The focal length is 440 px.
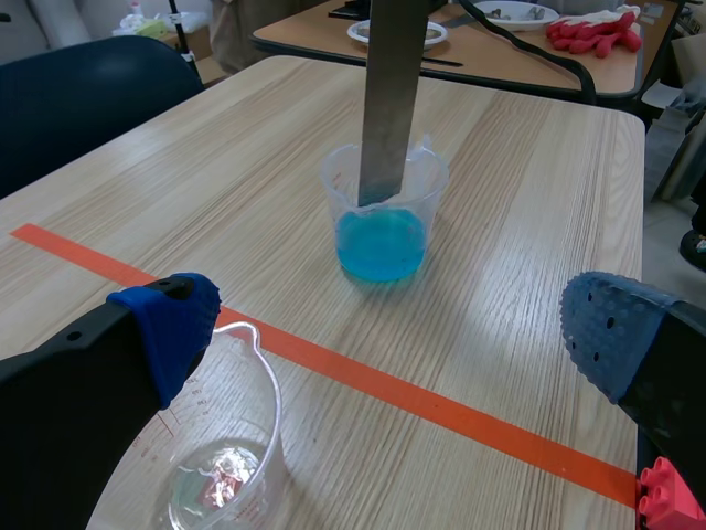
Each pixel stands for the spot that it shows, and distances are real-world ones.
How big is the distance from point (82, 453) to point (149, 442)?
21.4 cm

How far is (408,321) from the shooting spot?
325 mm

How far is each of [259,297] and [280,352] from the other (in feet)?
0.188

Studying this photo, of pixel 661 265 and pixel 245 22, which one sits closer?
pixel 245 22

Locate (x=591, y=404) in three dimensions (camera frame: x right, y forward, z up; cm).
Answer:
(15.0, 27.5, -8.4)

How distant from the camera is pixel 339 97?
62.2cm

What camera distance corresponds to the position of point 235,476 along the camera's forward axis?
24.3 centimetres

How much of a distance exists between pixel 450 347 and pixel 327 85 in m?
0.498

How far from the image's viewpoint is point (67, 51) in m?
0.575

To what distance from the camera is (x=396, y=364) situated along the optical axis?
298mm

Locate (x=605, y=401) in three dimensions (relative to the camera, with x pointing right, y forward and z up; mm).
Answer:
(160, 276, -83)

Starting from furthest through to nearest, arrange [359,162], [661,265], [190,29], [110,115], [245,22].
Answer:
[190,29] → [661,265] → [245,22] → [110,115] → [359,162]

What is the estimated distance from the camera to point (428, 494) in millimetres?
236

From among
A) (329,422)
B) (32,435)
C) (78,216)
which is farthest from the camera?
(78,216)

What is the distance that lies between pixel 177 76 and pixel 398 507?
26.31 inches

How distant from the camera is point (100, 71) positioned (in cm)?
59.2

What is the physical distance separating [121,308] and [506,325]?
0.945ft

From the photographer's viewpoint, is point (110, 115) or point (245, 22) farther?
point (245, 22)

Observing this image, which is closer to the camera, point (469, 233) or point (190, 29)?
point (469, 233)

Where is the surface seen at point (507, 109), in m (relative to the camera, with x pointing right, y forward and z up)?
(0.207, 0.589, 0.223)

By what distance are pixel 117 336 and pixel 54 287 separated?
1.123 feet

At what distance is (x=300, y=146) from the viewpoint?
0.520m

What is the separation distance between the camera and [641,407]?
0.268ft
